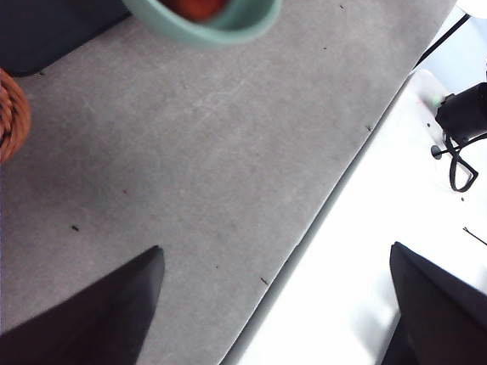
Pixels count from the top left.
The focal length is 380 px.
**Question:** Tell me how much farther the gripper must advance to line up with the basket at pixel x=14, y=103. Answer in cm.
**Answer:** 12.3

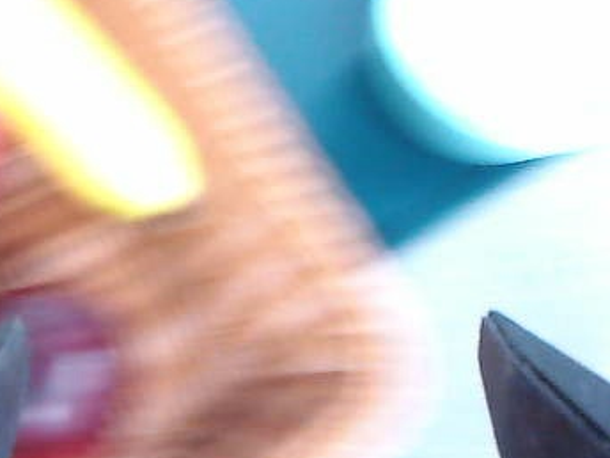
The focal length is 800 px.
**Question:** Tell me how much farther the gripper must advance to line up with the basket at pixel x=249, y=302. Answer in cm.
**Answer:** 16.5

